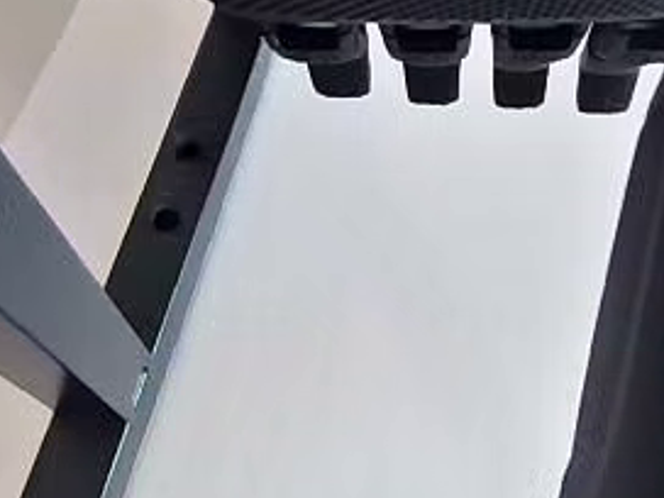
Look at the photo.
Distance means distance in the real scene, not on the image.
The segment joining pixel (84,306) and pixel (169,484) has a length of 9 centimetres.
The distance from the camera to pixel (84,306) is 18 centimetres.
Checking pixel (152,457) against pixel (316,6), the one with less depth is pixel (316,6).
The photo places pixel (545,6) at a depth of 7 centimetres.
The camera's distance to pixel (169,484) comes out to 24 centimetres.
When pixel (653,479) and pixel (196,472) are compared by camera distance, the farther is pixel (196,472).
Between pixel (196,472) and pixel (316,6), the distance is 19 centimetres.
Straight-line distance, pixel (152,457) to pixel (653,479): 21 centimetres.
